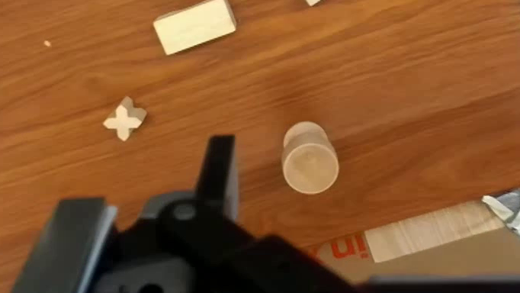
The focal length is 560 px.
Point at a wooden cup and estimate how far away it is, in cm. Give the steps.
Pixel: (311, 165)
Edge pixels: (282, 158), (337, 158)
Size in pixels = 337 − 282 = 55 px
Actual size ≈ 4.6 cm
Distance from the camera = focal length × actual size / size in pixels = 560 × 4.6 / 55 = 46.8 cm
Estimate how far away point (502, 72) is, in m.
0.504
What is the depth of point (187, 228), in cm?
10.8
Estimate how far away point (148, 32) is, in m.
0.481
